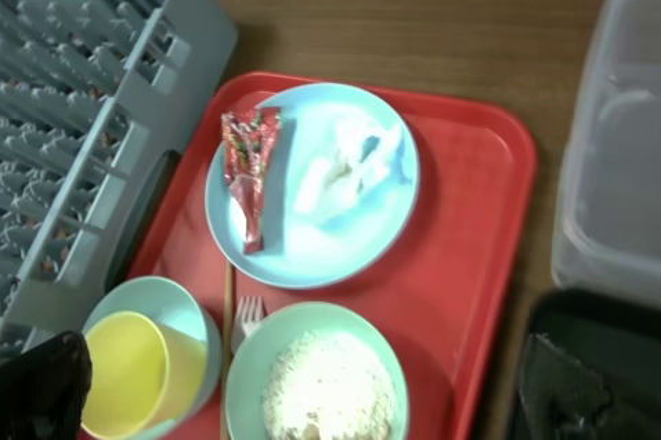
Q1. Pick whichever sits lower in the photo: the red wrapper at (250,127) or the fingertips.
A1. In the photo, the fingertips appear lower than the red wrapper at (250,127).

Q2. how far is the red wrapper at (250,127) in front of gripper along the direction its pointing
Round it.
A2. Approx. 32 cm.

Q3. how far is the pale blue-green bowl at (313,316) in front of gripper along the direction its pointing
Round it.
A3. Approx. 18 cm.

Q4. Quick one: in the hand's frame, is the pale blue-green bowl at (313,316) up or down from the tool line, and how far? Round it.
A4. It's 14 cm down.

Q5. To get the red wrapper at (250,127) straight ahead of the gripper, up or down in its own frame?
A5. It's down.

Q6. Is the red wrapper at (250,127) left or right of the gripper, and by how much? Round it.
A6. Around 5 cm left.

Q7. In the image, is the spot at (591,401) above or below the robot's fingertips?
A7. In the image, the spot at (591,401) is below the robot's fingertips.

